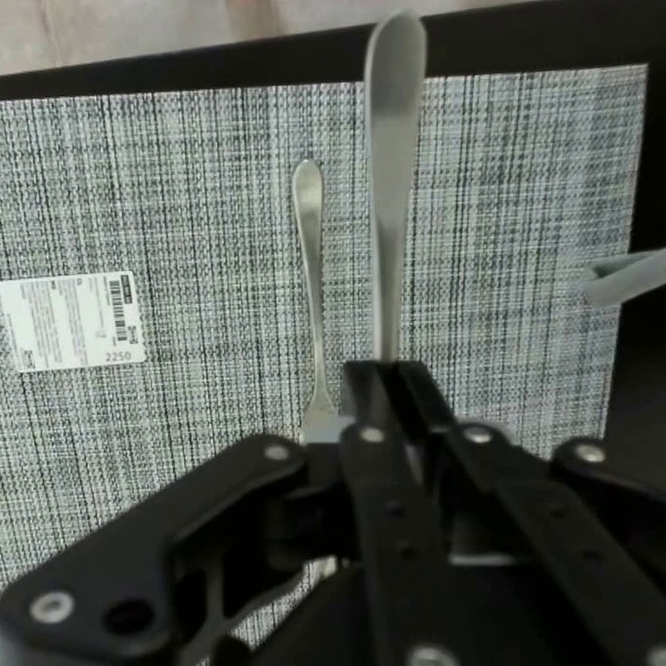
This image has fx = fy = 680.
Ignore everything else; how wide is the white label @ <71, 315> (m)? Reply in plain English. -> The width of the white label @ <71, 315> is 0.06 metres.
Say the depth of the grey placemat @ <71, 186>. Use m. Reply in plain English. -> The image puts the grey placemat @ <71, 186> at a depth of 0.29 metres.
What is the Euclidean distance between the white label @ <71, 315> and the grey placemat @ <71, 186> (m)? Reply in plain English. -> Going straight from the white label @ <71, 315> to the grey placemat @ <71, 186> covers 0.06 metres.
